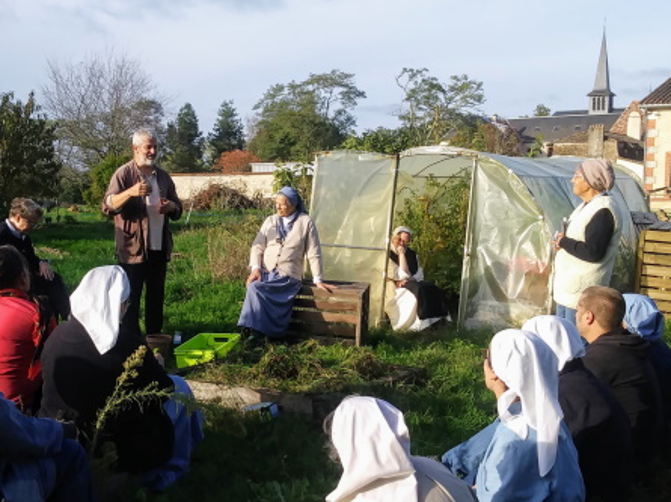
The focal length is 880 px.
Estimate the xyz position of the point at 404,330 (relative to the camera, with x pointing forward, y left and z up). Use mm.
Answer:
(10408, -800, -941)

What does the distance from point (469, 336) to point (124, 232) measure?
4.23 meters

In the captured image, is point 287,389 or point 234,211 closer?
point 287,389

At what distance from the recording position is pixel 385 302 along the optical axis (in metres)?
11.0

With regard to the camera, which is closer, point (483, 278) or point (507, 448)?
point (507, 448)

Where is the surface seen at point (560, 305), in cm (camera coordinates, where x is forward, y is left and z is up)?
(740, -181, -45)

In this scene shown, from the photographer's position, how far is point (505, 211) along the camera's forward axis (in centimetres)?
1084

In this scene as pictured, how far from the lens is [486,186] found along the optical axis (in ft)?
36.0

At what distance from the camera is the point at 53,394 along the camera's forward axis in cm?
446

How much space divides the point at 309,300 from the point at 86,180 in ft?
102

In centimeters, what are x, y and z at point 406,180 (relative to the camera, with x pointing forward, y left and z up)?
(1257, -97, 98)

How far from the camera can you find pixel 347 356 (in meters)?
7.88

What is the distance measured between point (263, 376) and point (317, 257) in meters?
2.36

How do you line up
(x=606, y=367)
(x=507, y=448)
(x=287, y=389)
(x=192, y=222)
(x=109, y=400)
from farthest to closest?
(x=192, y=222)
(x=287, y=389)
(x=606, y=367)
(x=109, y=400)
(x=507, y=448)

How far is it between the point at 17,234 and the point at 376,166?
554cm

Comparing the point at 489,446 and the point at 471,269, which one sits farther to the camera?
the point at 471,269

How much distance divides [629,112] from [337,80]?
810 inches

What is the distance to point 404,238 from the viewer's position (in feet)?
36.0

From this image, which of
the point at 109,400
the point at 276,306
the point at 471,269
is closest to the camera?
the point at 109,400

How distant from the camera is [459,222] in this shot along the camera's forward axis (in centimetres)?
1180

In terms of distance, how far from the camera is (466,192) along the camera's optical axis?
39.4 ft

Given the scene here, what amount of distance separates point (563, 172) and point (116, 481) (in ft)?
31.1

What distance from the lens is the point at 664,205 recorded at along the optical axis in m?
40.4
